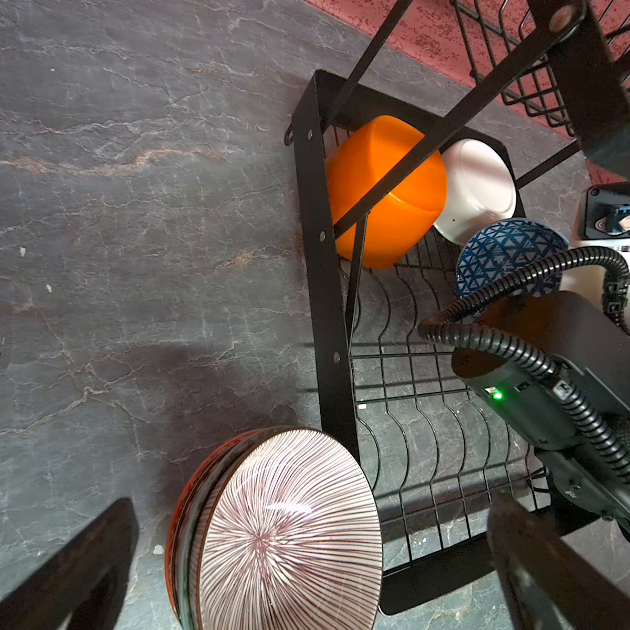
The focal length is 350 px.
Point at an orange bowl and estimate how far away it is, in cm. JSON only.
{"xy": [402, 217], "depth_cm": 29.0}
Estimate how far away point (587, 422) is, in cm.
16.1
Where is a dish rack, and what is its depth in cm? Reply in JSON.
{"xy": [388, 388], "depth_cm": 34.4}
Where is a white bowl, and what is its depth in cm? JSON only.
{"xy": [479, 178], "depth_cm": 38.4}
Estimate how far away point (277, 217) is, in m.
0.347
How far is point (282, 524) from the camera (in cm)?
22.0
